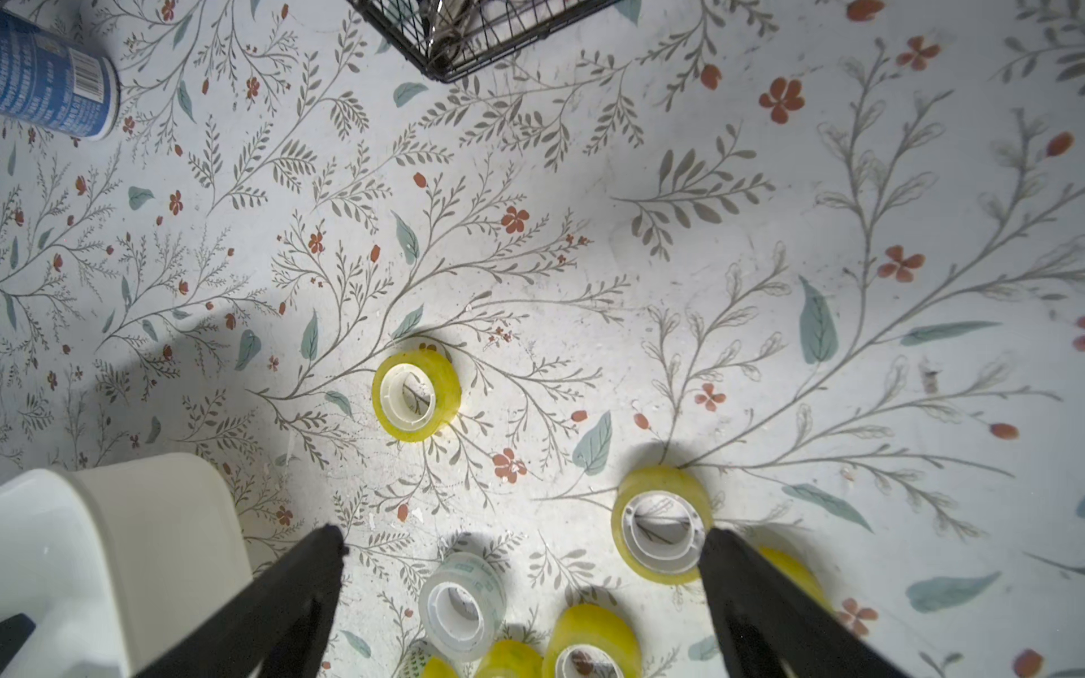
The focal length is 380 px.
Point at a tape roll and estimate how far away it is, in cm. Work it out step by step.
Location: (412, 396)
Edges: (374, 409), (458, 381)
Size in pixels = sqrt((458 - 374)**2 + (409 - 381)**2) = 89 px
True size ~ 5.1 cm
Distance = focal length * true size / size in pixels = 380 * 5.1 / 89 = 21.8 cm
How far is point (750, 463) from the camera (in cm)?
17.5
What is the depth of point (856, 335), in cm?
15.9
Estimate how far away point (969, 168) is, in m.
0.14
